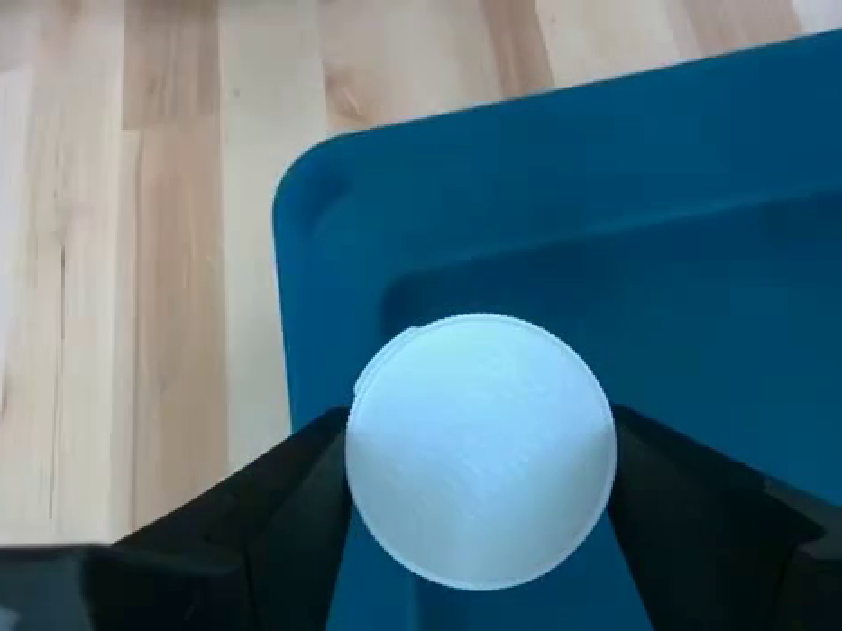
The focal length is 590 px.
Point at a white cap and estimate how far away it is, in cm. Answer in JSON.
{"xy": [482, 440], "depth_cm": 9.4}
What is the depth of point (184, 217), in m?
0.226
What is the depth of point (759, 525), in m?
0.061
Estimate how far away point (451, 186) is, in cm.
17.0
